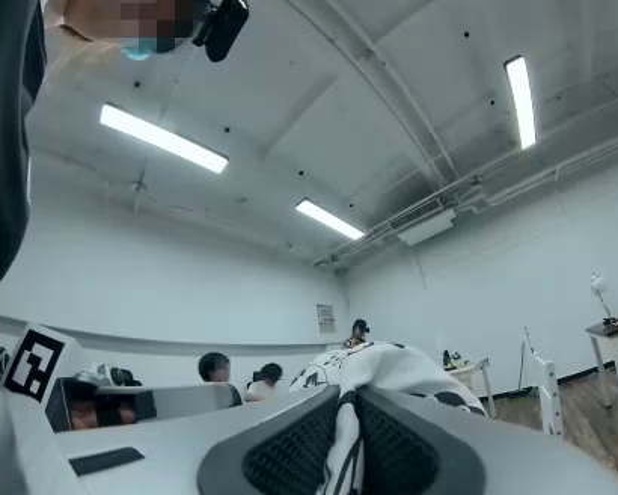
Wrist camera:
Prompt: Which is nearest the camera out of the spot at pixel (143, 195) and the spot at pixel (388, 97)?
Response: The spot at pixel (388, 97)

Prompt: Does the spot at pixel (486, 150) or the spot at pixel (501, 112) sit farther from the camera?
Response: The spot at pixel (486, 150)

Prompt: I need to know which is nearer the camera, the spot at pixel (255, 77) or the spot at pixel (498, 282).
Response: The spot at pixel (255, 77)

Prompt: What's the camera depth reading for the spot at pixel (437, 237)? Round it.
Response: About 3.7 metres

